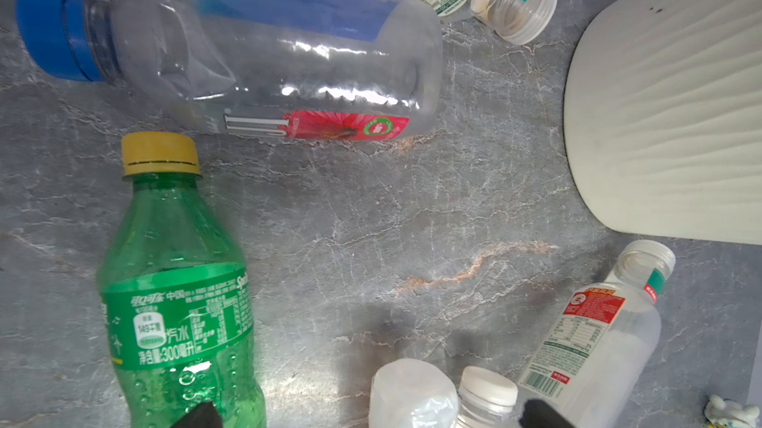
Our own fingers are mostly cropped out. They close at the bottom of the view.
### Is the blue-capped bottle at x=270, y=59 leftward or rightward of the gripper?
Easy: left.

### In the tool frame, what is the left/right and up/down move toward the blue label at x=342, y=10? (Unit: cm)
The alignment correction needed for the blue label at x=342, y=10 in the end effector's frame is 0.8 centimetres left and 11.7 centimetres up.

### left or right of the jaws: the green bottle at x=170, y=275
Going by the photo, left.

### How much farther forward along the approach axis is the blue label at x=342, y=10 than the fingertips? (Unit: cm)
11.2 centimetres in the pointing direction.

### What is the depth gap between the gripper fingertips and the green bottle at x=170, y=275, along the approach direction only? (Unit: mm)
Estimated 49 millimetres.

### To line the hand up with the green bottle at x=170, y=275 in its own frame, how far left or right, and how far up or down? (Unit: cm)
The gripper should go 8.0 centimetres left and 2.1 centimetres up.

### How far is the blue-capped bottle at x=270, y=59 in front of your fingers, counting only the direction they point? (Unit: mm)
Still 92 millimetres.

